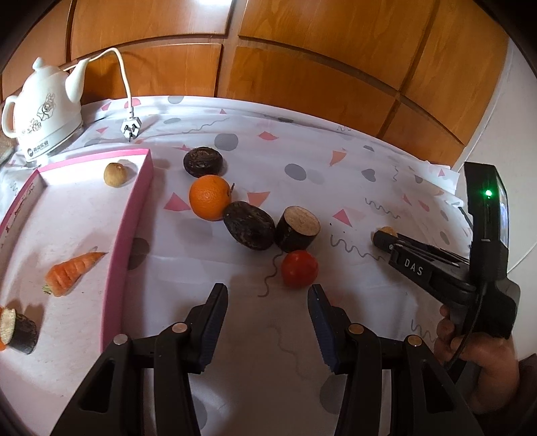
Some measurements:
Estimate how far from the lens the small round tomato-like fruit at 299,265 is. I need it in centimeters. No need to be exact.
Roughly 15 cm.
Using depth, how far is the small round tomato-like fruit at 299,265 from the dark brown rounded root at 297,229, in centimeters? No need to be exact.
Roughly 3 cm.
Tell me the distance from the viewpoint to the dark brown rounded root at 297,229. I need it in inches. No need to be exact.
Roughly 6 in.
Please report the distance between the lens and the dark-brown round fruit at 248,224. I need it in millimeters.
Roughly 148 mm.
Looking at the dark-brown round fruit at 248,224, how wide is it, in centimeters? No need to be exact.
Roughly 4 cm.
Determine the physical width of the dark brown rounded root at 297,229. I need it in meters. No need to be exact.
Roughly 0.03 m.
